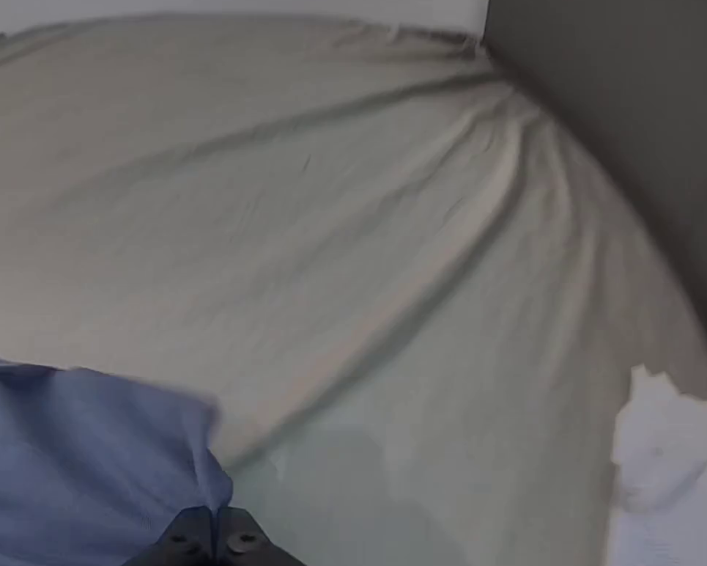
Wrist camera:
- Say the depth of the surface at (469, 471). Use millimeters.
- 234 mm.
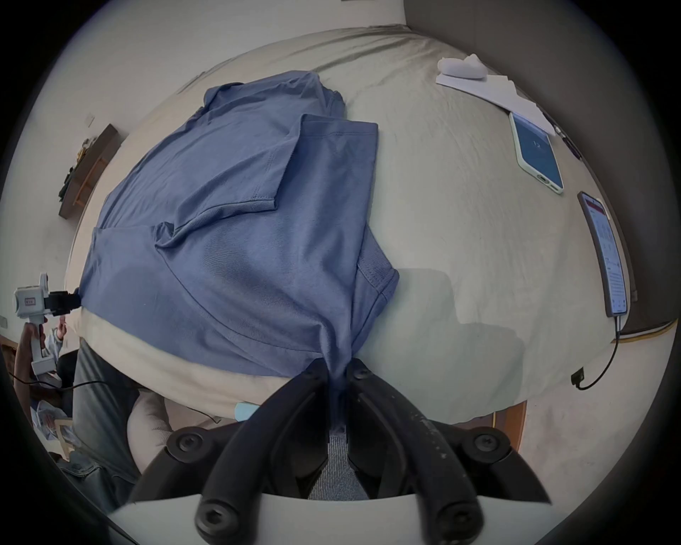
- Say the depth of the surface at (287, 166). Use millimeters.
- 152 mm.
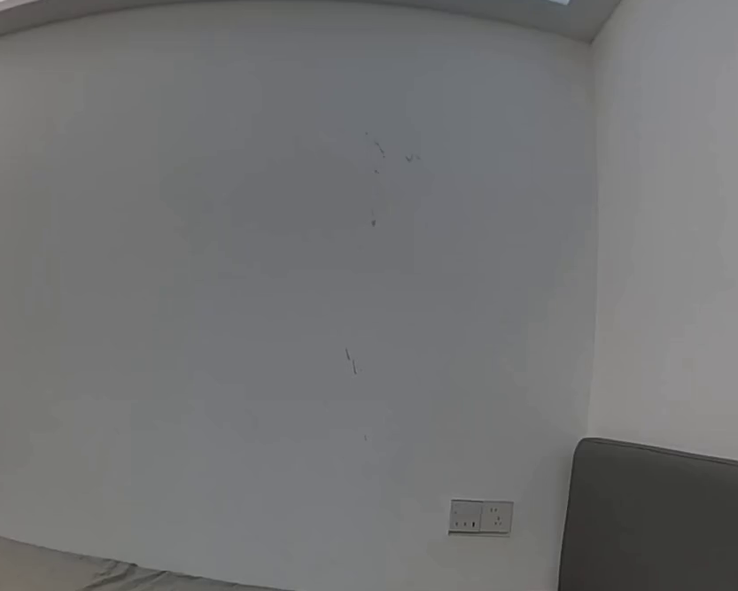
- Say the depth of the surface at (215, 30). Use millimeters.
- 1579 mm.
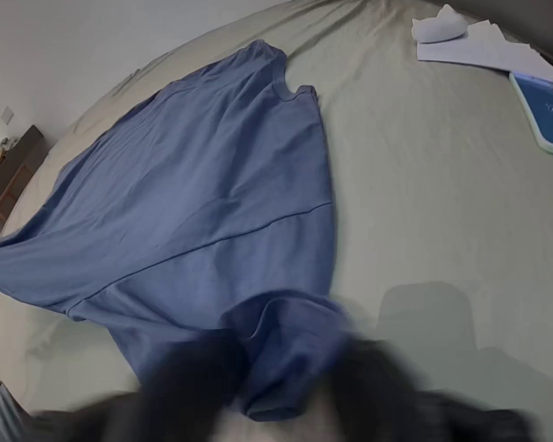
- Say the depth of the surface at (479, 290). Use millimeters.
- 111 mm.
